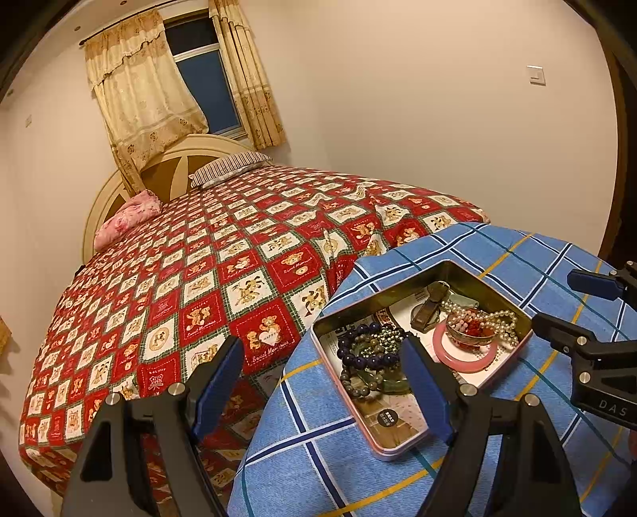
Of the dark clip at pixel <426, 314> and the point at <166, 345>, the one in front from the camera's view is the dark clip at pixel <426, 314>.
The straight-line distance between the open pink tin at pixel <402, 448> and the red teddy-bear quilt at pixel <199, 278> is 19 in.
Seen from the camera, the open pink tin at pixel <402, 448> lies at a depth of 5 in.
